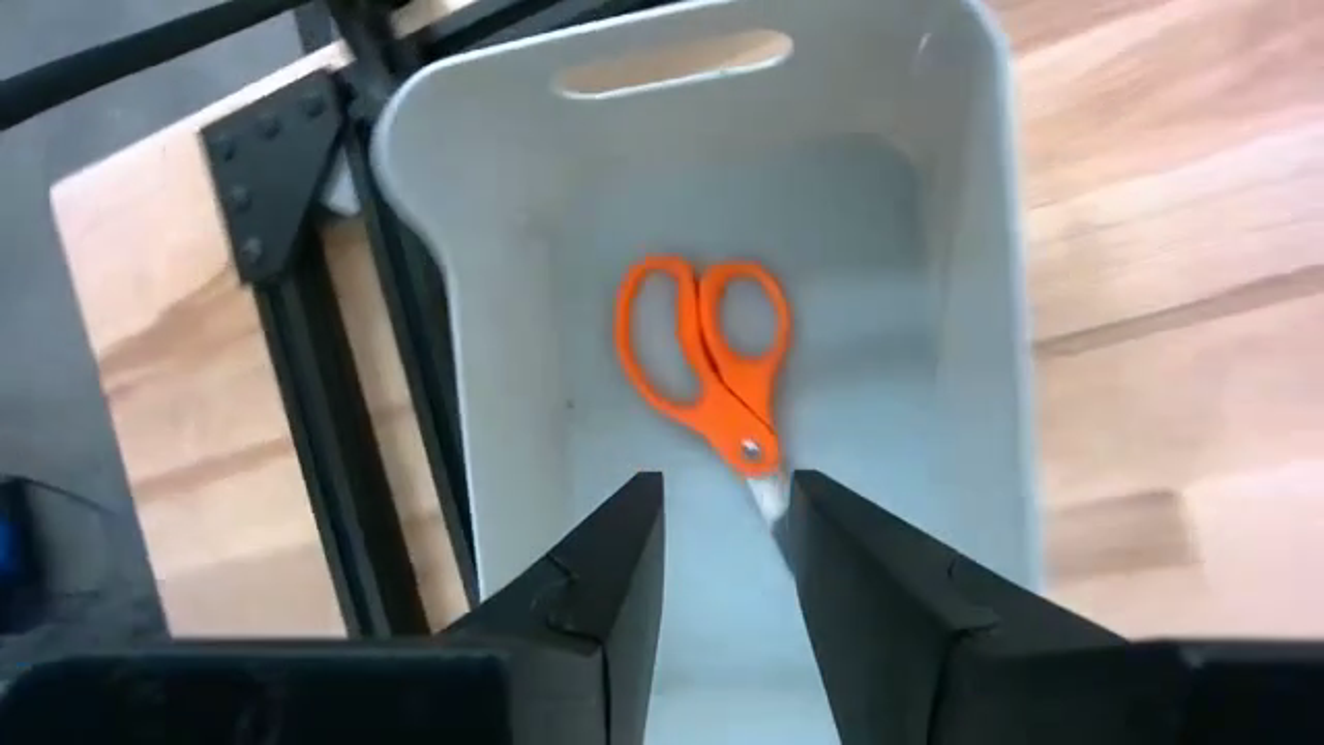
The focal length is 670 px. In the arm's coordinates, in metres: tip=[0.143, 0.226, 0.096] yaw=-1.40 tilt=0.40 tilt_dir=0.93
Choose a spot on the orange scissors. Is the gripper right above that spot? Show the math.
Orange scissors: pixel (712, 383)
Going straight down, the gripper lands at: (796, 417)
Error right in the picture ≈ -0.027 m
Error up in the picture ≈ 0.011 m
Picture right, in the arm's axes = (cos(yaw), sin(yaw)) = (cos(-1.40), sin(-1.40)) = (0.170, -0.985)
Picture up, in the arm's axes = (-sin(yaw), cos(yaw)) = (0.985, 0.170)
Move = error right × picture right + error up × picture up = -0.027 × (0.170, -0.985) + 0.011 × (0.985, 0.170) = (0.006, 0.028) m
Target = tip + move = (0.143, 0.226) + (0.006, 0.028) = (0.149, 0.254) m
Length of the move = √(0.006² + 0.028²) = 0.029 m
Lined up (within 0.02 m)? 0.029 ≥ 0.02, so no
